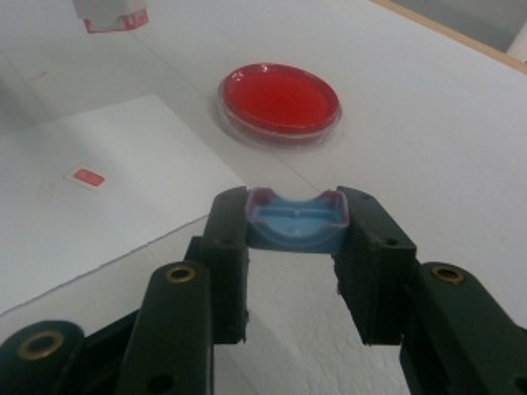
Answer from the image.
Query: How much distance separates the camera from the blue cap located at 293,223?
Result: About 8.0 cm
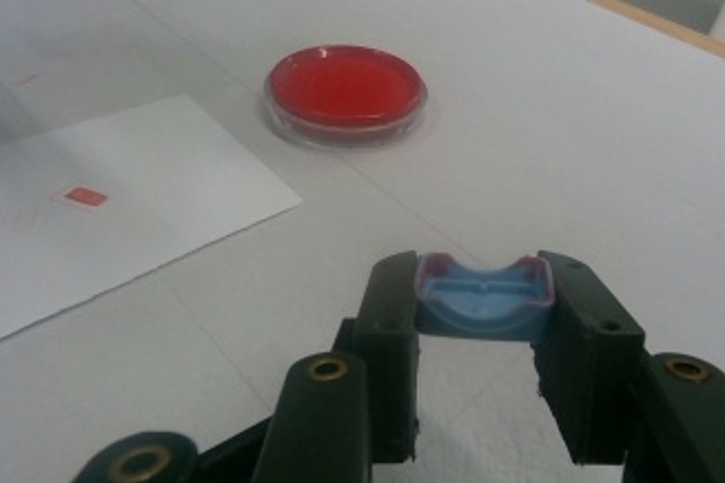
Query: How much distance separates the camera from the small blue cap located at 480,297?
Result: About 8.0 cm
